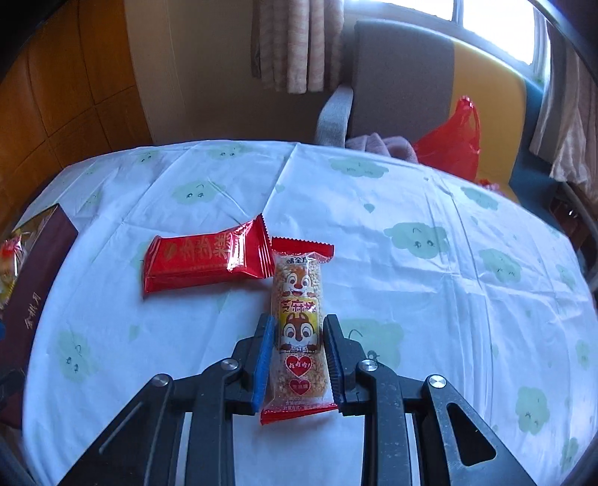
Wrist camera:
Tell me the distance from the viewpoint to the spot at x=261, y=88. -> about 0.953 meters
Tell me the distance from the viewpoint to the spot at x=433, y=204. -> about 0.218 meters
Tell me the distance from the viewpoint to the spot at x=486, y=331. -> about 0.130 meters
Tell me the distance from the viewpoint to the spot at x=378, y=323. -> about 0.143 meters
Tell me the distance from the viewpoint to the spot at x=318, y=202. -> about 0.216 meters
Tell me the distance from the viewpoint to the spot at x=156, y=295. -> about 0.157 meters
